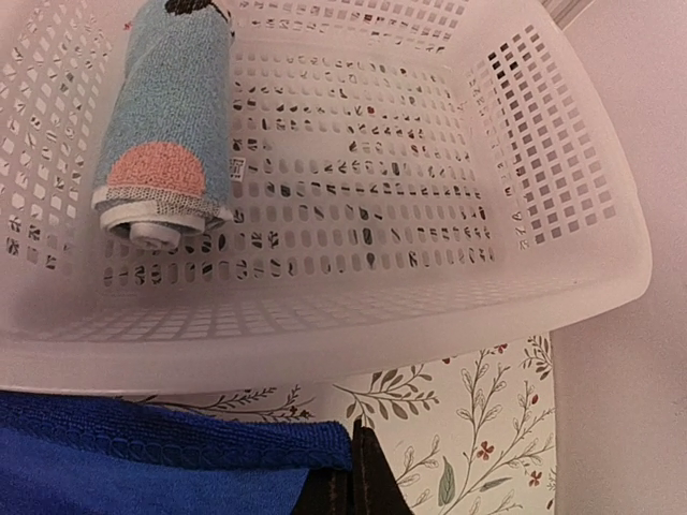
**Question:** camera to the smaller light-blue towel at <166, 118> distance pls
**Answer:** around 145 mm

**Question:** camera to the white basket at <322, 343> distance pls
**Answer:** around 98 mm

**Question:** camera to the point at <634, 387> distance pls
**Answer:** around 216 mm

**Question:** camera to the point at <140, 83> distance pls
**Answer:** around 142 mm

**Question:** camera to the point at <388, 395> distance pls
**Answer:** around 204 mm

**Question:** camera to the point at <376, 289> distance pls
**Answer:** around 220 mm

